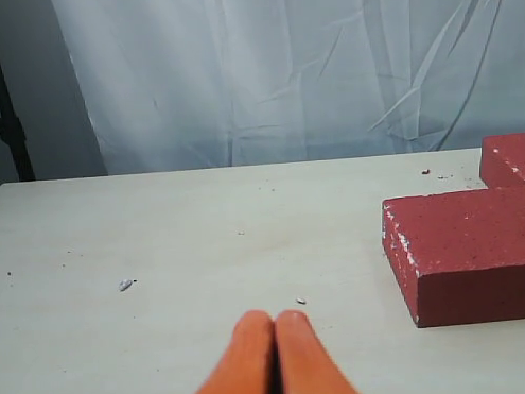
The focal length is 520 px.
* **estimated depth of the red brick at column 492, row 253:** 38.8 cm
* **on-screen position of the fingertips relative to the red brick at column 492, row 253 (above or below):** Below
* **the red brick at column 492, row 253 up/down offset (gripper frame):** Down: 9.2 cm
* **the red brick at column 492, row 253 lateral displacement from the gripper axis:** Right: 16.4 cm
